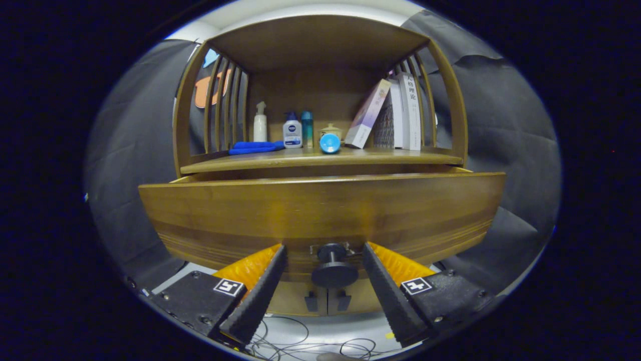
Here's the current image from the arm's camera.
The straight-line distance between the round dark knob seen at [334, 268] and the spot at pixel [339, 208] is 0.055 m.
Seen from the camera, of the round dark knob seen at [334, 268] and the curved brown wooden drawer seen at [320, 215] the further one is the curved brown wooden drawer.
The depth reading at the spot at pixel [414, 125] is 0.338 m.
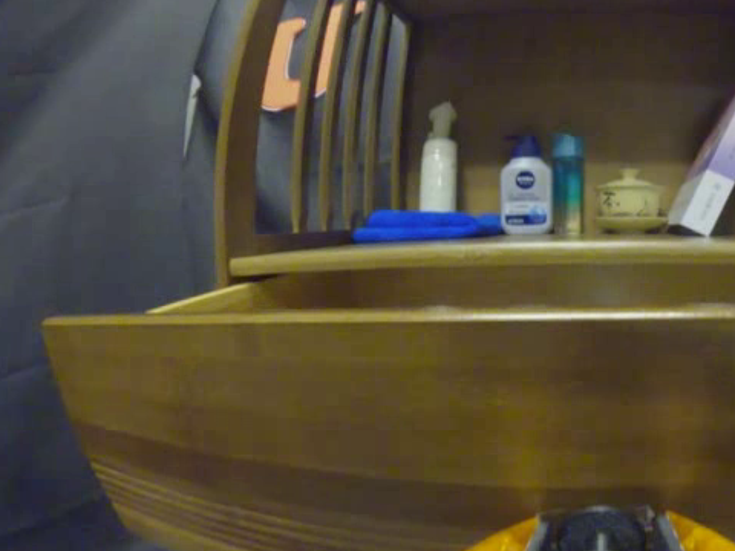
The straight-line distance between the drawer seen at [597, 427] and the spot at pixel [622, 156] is 0.592 m.
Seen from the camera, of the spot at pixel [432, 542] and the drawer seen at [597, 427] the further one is the spot at pixel [432, 542].
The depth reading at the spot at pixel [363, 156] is 0.618 m.
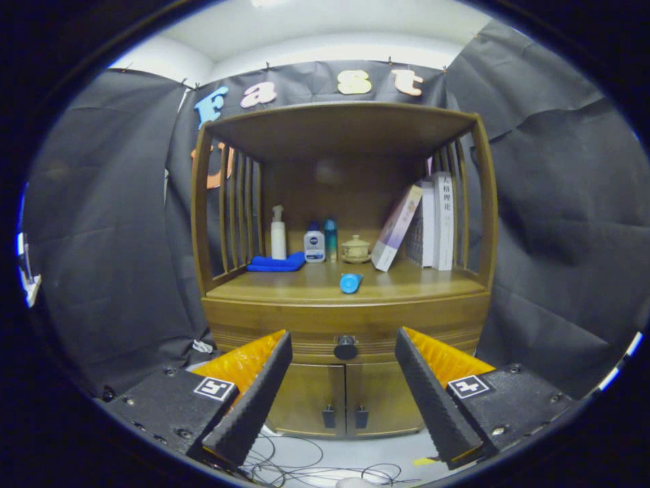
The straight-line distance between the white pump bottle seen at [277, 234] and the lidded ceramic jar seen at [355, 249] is 0.240 m.
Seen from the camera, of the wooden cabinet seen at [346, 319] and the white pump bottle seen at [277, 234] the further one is the white pump bottle.
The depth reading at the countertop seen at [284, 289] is 0.416 m.
